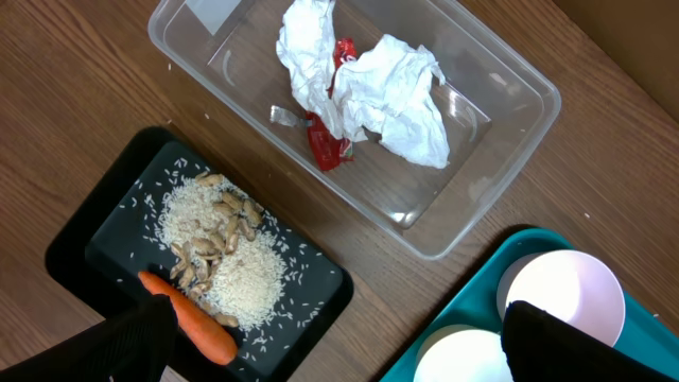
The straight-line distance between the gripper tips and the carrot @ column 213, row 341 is 318 millimeters.
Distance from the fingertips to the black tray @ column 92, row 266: 390 millimeters.
